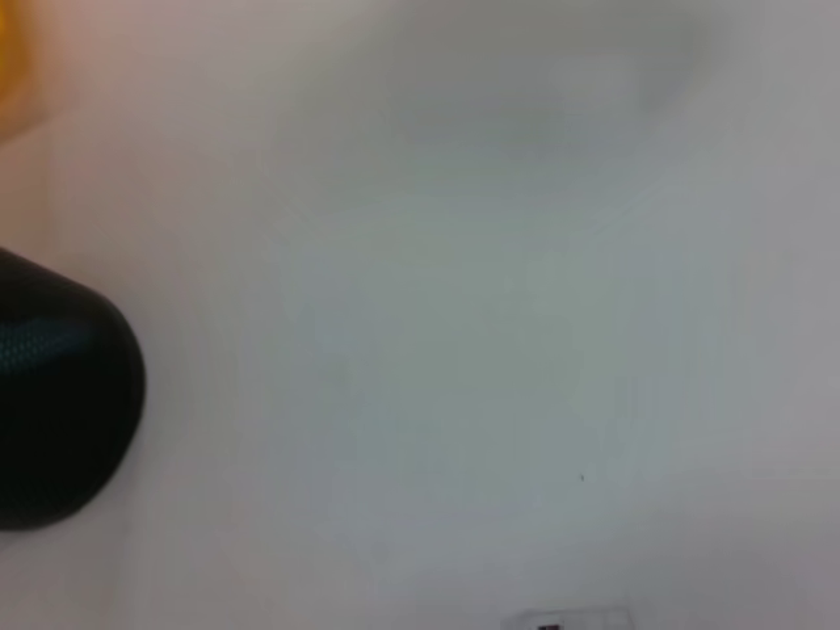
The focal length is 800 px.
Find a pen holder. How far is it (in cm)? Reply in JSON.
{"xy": [53, 393], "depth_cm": 20.3}
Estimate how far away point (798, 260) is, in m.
0.205
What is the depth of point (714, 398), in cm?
20.1
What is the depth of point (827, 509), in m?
0.189
